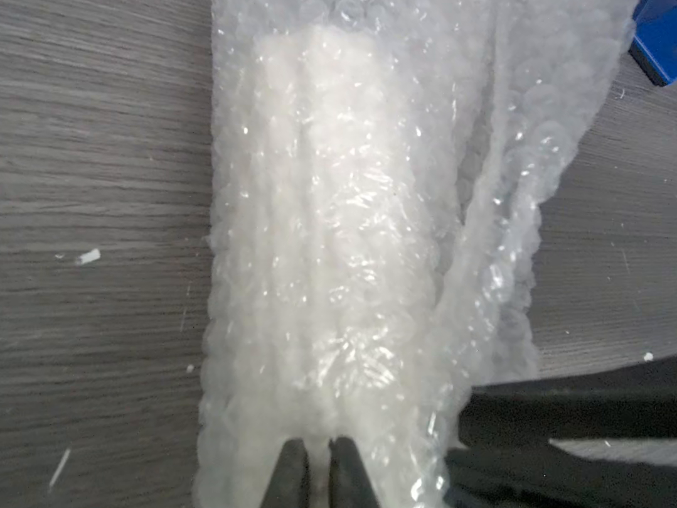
Question: Relative to the gripper, how far over to the left or right is the vase at (324, 229) in metres? Reply in plain English.
Answer: My estimate is 0.004 metres right.

Question: Compute the depth of the vase at (324, 229) in camera coordinates. Use metres. Reply in plain English.
Answer: 0.109 metres from the camera.

Question: Does the hand have to go higher or lower in its camera image to point at the vase at (324, 229)? Reply in plain English.
Answer: Go up to aim at the vase at (324, 229).

